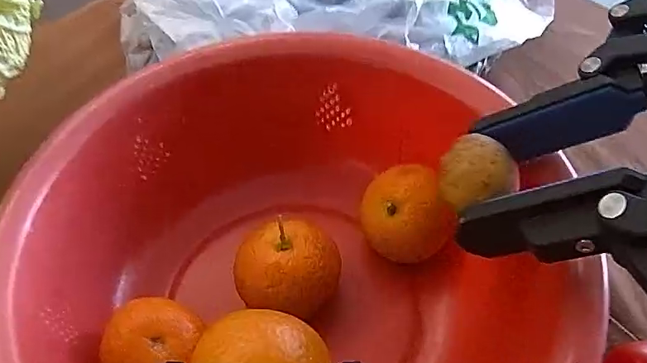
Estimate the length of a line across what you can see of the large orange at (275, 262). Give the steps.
Real size ≈ 3.6 cm
Opposite edges: (236, 254), (338, 277)
Size in the image = √((338 - 236)² + (277 - 254)²) = 105 px
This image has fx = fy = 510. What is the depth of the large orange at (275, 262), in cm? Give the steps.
Distance from the camera = focal length × real size / size in the image = 510 × 3.6 / 105 = 17.5 cm
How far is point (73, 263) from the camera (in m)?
0.173
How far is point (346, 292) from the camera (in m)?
0.191
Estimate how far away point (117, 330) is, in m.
0.155
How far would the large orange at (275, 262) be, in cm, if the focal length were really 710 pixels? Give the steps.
Distance from the camera = focal length × real size / size in the image = 710 × 3.6 / 105 = 24.3 cm
